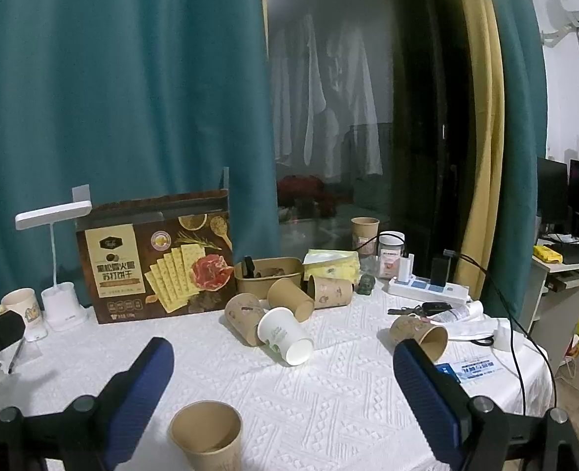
Do you see a cracker box anywhere? Format: JSON
=> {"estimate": true}
Tell me the distance from the viewpoint to pixel [140, 288]. Give it in inches. Format: JSON
=> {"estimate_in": 22.5}
i need the depth for the white desk lamp
Give it in inches. Format: JSON
=> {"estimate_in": 21.1}
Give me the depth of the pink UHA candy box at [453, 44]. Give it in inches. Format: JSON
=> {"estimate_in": null}
Estimate the real-world distance between the teal curtain at [104, 73] and pixel [125, 144]. Give it in inches. Format: JSON
=> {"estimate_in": 7.2}
